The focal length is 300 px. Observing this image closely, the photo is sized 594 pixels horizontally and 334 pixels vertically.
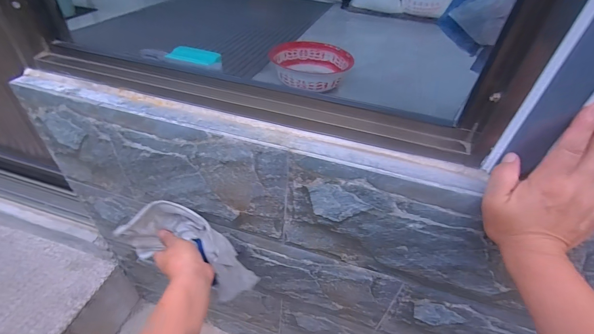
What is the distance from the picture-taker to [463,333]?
493 millimetres

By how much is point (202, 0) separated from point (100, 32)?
71.8 centimetres

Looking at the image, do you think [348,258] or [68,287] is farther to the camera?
[68,287]

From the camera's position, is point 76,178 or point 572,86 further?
point 76,178

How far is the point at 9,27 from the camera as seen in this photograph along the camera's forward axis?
40.8cm

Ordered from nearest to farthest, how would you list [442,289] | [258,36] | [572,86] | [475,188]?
[572,86]
[475,188]
[442,289]
[258,36]

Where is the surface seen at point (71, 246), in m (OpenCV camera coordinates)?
(-0.569, 0.201, 0.748)

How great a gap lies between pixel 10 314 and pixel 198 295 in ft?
1.79

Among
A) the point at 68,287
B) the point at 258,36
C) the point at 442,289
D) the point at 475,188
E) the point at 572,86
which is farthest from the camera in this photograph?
the point at 258,36

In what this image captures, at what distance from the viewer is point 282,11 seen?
6.577ft

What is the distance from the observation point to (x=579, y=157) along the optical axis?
0.28 meters

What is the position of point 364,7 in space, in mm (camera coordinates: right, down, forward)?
(494, -1178, 2182)

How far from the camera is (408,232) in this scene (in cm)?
38.6

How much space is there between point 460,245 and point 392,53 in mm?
2171

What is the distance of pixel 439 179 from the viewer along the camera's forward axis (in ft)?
1.11

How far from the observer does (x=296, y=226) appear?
44.6cm

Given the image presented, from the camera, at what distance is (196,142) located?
0.40 meters

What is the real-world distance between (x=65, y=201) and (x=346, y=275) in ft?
2.33

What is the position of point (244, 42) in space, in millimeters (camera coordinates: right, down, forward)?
(-291, -696, 1651)

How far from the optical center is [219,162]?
0.41 meters

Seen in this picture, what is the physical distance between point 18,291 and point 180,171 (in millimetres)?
576

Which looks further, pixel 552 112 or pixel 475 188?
pixel 475 188

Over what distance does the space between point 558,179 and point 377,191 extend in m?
0.17
